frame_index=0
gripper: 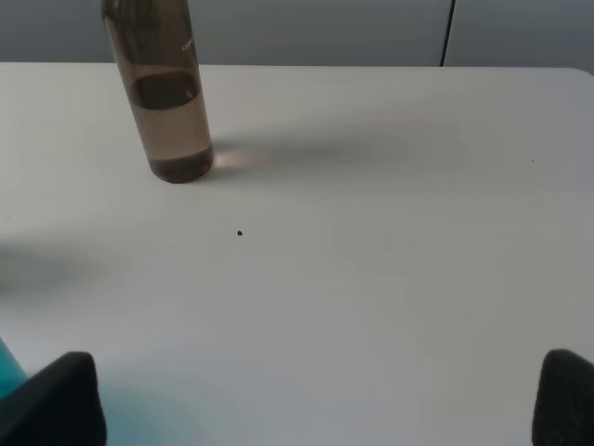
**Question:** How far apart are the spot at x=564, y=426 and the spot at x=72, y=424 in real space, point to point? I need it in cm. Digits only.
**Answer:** 9.6

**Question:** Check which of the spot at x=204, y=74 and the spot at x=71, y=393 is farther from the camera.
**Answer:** spot at x=204, y=74

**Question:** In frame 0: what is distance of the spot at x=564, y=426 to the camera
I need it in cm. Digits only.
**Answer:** 11.2

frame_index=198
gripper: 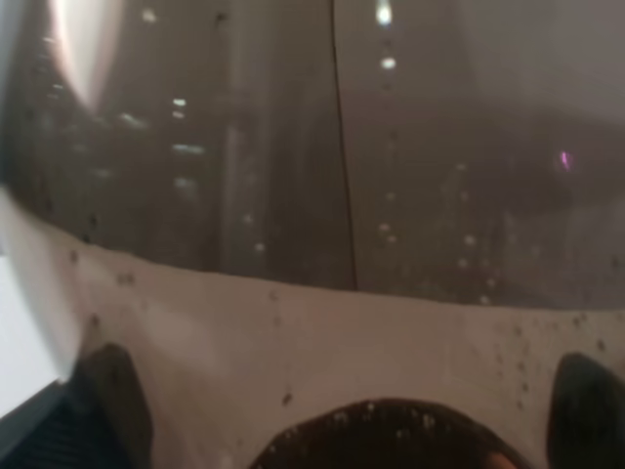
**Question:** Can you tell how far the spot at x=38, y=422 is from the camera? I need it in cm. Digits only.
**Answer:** 9.9

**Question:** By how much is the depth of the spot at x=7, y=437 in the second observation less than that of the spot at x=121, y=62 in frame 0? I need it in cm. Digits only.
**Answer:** 30.8

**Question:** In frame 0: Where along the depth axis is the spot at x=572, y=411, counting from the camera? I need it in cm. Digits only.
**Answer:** 11.1

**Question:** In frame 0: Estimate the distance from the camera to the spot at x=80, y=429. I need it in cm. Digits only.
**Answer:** 11.7

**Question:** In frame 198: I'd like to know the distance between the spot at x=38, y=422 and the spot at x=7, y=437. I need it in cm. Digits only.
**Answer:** 0.8

